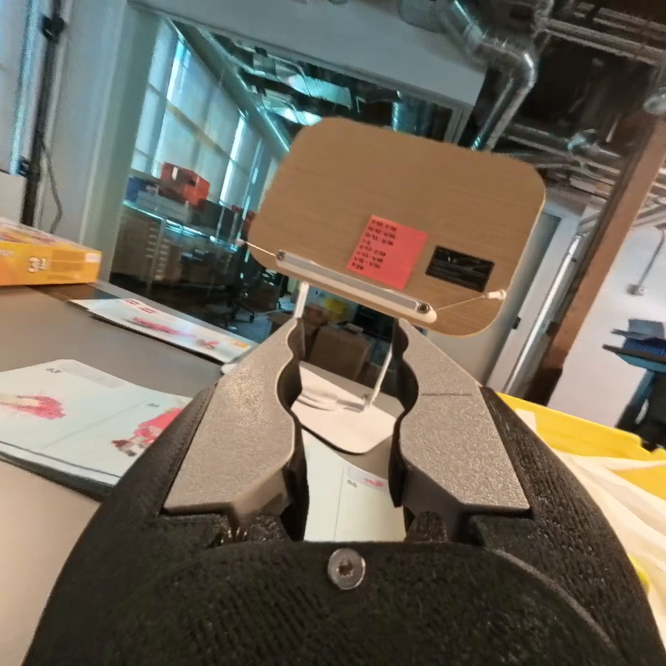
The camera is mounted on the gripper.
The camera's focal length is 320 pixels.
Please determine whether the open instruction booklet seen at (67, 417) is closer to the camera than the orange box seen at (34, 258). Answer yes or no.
yes
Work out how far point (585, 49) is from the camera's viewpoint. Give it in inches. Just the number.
97.0
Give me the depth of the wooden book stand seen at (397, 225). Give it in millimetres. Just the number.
402
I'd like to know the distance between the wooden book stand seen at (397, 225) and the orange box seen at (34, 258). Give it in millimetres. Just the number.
507
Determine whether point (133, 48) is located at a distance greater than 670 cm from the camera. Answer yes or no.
no
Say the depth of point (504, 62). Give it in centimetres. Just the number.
224.2
